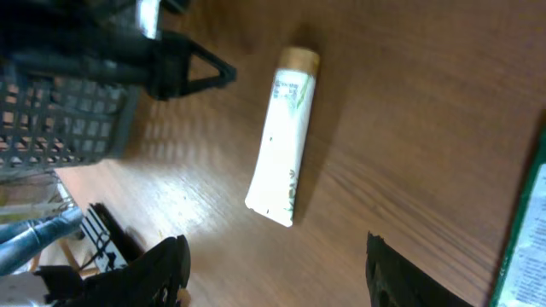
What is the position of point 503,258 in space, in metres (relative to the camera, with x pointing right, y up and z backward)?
(0.210, -0.096, -0.247)

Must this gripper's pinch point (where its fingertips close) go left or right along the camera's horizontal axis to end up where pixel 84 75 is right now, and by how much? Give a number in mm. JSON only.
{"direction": "left", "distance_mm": 170}

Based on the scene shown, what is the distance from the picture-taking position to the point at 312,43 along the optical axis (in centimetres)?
36.0

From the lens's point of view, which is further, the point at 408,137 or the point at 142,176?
the point at 142,176

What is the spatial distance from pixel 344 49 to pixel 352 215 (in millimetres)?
199

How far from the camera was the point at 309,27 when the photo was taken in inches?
14.33

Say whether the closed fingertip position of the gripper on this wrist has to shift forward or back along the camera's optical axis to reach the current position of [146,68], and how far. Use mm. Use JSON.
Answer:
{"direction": "forward", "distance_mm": 178}

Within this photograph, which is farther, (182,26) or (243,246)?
(182,26)

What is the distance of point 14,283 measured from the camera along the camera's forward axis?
1.105 feet

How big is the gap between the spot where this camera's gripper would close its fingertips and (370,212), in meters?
0.244

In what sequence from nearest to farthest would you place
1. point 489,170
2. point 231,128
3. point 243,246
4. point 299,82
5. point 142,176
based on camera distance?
point 489,170 < point 299,82 < point 243,246 < point 231,128 < point 142,176

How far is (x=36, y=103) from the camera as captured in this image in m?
0.403

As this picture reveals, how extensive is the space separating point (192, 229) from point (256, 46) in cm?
30.3

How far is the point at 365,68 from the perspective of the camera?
12.71 inches

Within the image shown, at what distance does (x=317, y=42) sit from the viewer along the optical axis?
35.7cm

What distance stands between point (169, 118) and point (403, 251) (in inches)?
16.37

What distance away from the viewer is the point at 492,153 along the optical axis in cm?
25.7

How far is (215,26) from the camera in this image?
45.1 cm

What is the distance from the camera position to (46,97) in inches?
16.16

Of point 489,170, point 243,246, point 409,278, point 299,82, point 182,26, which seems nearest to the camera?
point 409,278

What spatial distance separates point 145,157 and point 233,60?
252 mm

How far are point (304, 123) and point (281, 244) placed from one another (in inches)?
6.31

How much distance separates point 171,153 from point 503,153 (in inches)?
17.88

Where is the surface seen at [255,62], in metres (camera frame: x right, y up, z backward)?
(-0.022, 0.132, -0.405)

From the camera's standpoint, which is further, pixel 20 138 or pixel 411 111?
pixel 20 138

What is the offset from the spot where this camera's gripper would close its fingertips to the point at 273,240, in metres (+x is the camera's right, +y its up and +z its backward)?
(0.004, -0.083, -0.275)

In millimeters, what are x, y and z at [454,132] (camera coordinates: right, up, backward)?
(183, 20, -273)
